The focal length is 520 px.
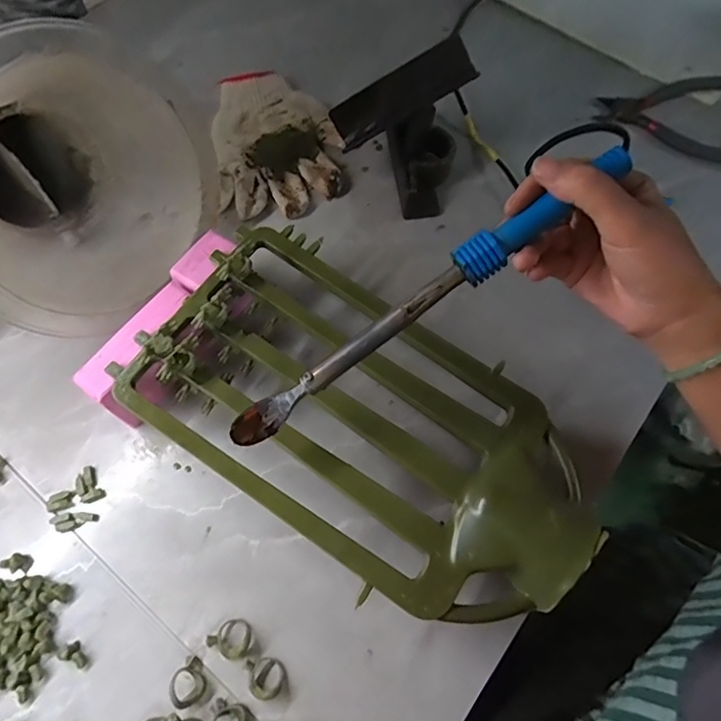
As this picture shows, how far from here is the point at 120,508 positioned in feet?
1.355

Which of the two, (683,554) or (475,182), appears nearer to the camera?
(683,554)

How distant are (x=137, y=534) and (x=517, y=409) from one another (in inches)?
12.11

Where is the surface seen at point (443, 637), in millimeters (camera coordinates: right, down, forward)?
(59, 196, 369)

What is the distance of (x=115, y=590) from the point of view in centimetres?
38.8

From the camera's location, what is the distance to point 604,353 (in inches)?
18.04

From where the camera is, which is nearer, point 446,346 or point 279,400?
point 279,400

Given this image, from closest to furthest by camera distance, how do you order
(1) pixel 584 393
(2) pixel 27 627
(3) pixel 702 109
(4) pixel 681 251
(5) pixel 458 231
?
(4) pixel 681 251, (2) pixel 27 627, (1) pixel 584 393, (5) pixel 458 231, (3) pixel 702 109

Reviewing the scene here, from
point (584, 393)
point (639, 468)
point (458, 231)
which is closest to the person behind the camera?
point (584, 393)

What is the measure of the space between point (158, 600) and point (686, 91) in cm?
74.8

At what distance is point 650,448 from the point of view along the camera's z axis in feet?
3.765

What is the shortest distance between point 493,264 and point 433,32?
549mm

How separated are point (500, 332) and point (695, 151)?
338mm

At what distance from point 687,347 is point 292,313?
0.885 ft

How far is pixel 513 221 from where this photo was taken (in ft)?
1.028

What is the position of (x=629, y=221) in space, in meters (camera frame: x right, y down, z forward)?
(0.148, -0.076, 0.287)

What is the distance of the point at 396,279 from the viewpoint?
50.9cm

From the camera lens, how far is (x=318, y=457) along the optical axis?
0.365 meters

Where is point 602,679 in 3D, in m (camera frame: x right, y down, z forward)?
(0.180, 0.238, 0.388)

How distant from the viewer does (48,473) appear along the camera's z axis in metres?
0.425

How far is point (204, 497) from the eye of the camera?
1.366 ft

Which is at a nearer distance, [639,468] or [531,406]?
[531,406]

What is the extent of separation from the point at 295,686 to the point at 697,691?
243 millimetres
